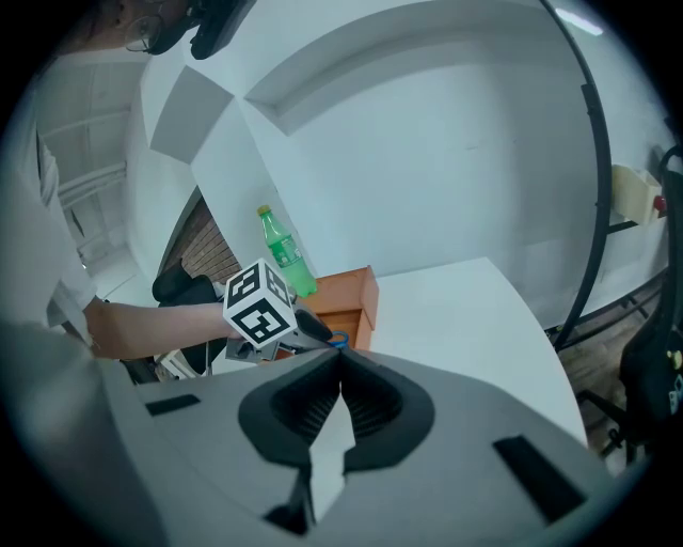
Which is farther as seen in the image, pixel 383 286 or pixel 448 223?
pixel 448 223

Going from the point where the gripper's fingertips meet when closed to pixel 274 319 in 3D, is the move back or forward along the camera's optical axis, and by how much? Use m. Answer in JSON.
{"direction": "forward", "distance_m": 0.065}

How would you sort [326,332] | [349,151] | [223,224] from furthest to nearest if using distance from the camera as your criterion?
[223,224] → [349,151] → [326,332]

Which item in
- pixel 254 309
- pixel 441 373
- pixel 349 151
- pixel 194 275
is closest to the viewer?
pixel 441 373

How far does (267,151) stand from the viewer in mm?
407

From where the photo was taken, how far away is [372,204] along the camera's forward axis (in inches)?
21.60

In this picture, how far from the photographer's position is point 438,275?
37.4 cm

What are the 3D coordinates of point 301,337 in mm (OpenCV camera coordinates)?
(-61, 99, 225)

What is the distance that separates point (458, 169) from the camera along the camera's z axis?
1.305 ft

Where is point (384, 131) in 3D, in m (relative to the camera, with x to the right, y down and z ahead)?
(0.135, -0.442, 0.410)

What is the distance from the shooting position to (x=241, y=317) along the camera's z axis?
0.157m

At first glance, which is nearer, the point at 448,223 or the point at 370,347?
the point at 370,347

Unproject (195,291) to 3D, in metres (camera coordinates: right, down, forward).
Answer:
(-0.769, 0.108, 0.668)

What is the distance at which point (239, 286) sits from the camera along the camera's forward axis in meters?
0.172

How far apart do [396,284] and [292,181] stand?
1.559ft

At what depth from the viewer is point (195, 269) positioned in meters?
1.277

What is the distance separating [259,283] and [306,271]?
0.751 ft

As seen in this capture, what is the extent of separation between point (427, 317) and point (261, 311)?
285 millimetres

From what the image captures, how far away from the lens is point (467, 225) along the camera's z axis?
476 millimetres

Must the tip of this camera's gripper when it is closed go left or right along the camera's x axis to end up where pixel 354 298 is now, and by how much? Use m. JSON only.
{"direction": "right", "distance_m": 0.032}

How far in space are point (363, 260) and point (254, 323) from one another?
558 mm

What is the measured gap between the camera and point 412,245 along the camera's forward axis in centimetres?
58.0

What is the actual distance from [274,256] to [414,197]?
477 millimetres

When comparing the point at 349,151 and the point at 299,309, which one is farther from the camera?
the point at 349,151

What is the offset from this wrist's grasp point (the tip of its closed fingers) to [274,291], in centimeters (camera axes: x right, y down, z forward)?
(-7.2, -2.9, 7.2)

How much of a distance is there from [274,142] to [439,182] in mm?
565

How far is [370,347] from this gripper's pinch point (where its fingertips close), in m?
0.205
